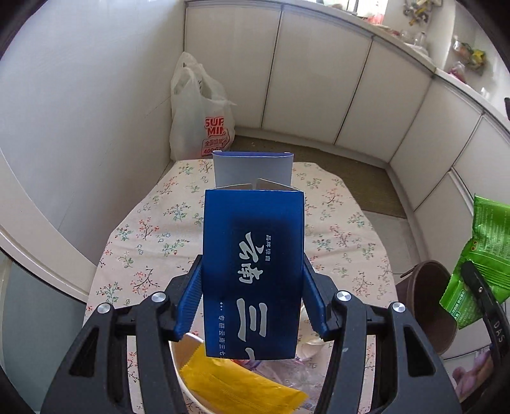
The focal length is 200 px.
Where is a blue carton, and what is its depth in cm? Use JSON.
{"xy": [254, 230], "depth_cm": 10.3}
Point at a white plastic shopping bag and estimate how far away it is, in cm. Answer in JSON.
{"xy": [202, 119], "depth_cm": 69.9}
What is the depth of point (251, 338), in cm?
9.6
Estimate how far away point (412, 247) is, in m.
0.71
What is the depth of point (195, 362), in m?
0.15
